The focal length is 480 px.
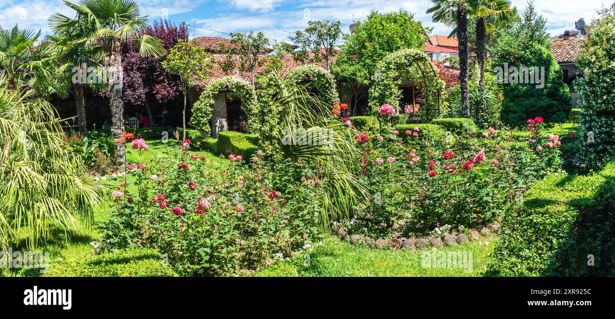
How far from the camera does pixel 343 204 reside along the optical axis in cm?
693

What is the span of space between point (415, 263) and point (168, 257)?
9.39 feet

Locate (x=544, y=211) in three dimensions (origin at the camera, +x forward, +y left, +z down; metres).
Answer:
(4.88, -2.41, 0.53)

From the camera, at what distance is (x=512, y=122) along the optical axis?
1941 centimetres

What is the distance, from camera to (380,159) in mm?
6781

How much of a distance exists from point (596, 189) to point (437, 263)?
1940mm

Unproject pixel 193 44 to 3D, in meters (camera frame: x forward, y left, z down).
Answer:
(20.48, 4.86, -4.90)

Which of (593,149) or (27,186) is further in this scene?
(593,149)

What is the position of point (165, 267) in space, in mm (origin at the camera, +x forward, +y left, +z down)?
(4730, 1403, 1067)

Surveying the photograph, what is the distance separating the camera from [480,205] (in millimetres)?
6656

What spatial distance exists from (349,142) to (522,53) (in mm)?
14676

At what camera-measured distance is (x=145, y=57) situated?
21.6 metres

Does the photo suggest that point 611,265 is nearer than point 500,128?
Yes

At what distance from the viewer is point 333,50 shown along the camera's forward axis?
29547 millimetres

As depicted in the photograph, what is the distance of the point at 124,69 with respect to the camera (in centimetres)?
2144

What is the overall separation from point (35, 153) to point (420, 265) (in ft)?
16.3

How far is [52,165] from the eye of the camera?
242 inches

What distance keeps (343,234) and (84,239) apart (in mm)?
4028

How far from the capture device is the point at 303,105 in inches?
287

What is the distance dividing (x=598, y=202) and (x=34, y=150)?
21.7ft

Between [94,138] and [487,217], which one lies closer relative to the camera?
[487,217]
